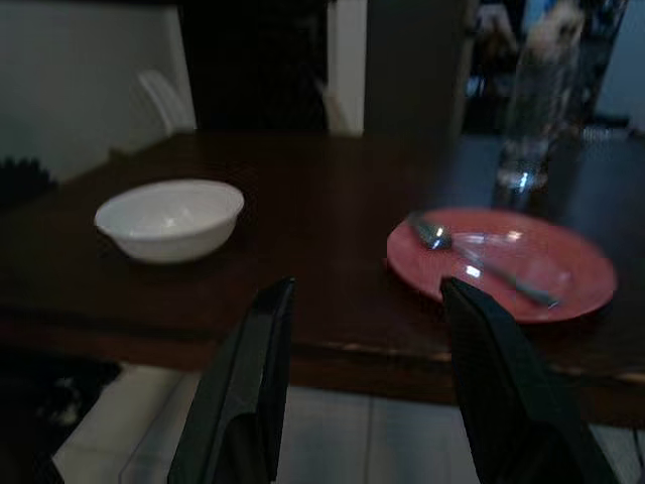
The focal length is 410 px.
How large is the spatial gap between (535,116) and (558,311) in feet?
0.978

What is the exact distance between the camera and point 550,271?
36.4 centimetres

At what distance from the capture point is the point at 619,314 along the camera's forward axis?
312 mm

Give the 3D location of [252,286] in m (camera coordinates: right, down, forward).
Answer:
(-0.063, 0.045, 0.365)

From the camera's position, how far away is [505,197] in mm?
513

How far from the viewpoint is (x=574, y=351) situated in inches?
11.22

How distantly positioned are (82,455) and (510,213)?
1084 millimetres

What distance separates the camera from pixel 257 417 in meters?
0.066

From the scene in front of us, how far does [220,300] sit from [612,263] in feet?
1.173

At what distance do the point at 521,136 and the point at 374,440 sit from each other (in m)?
0.749

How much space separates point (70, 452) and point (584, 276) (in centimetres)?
115.9

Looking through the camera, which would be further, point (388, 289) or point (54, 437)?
point (54, 437)

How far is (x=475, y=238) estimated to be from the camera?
42.4 cm

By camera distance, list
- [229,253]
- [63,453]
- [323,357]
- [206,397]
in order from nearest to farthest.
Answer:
1. [206,397]
2. [323,357]
3. [229,253]
4. [63,453]

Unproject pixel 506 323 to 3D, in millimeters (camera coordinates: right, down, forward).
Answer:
(37, 17, 81)

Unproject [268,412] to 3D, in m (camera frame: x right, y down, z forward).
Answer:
(-0.009, 0.031, 0.071)

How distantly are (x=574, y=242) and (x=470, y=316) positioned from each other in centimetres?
36.3

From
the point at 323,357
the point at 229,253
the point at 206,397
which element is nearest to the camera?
the point at 206,397

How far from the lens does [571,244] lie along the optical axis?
384 millimetres

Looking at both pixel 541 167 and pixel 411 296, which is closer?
pixel 411 296

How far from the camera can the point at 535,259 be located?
38.2 centimetres

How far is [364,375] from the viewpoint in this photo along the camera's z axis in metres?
0.299

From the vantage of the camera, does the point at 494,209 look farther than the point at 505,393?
Yes
